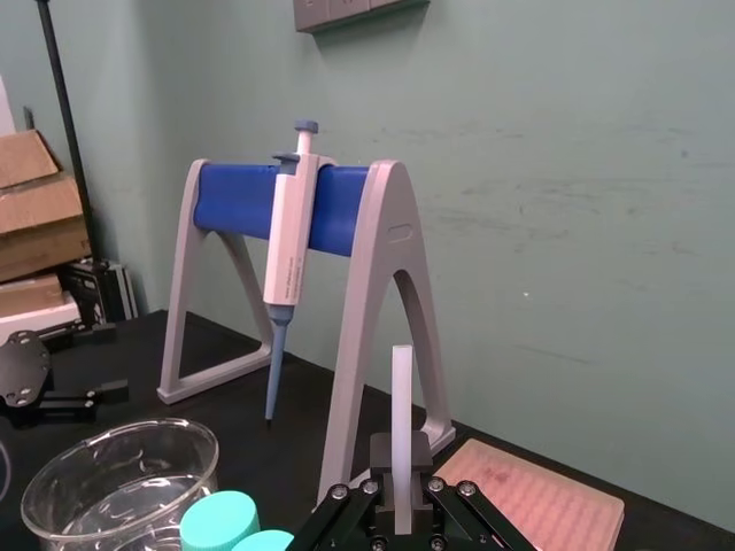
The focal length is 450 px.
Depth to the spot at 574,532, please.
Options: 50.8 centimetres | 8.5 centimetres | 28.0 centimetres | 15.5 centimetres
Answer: 28.0 centimetres
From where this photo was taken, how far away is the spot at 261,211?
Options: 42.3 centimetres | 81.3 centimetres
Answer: 42.3 centimetres
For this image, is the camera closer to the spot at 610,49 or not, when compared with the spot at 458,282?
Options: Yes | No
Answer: Yes
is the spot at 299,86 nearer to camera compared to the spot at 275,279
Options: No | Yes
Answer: No
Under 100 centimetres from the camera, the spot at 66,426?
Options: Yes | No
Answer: Yes
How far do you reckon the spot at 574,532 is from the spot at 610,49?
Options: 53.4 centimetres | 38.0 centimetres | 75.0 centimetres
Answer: 53.4 centimetres
